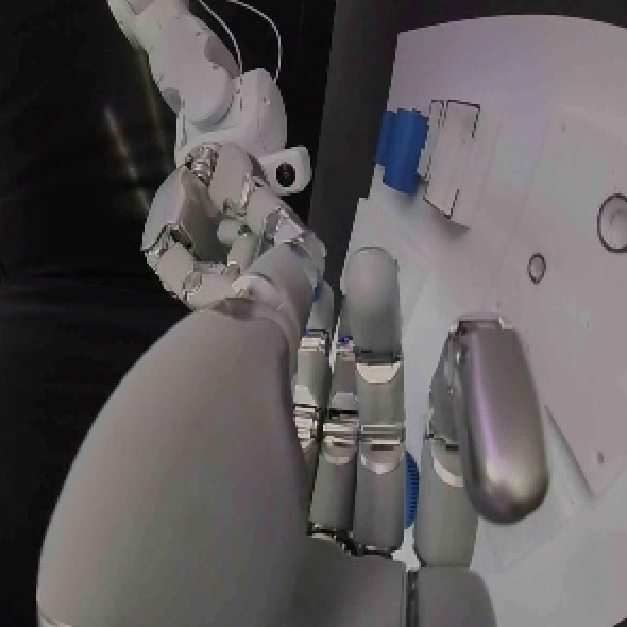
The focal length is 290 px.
**Distance between the thick blue cylinder at 402,145 and the surface at 455,120 please
I need it in millimetres. Digits only.**
64

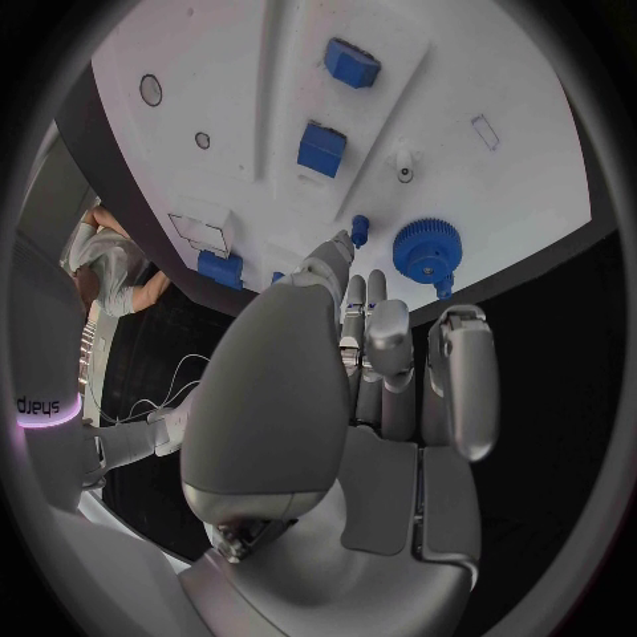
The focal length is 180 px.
**Distance between the surface at 170,198 and the toothed blue gear at 427,247 please
I need it in millimetres. Digits only.**
254

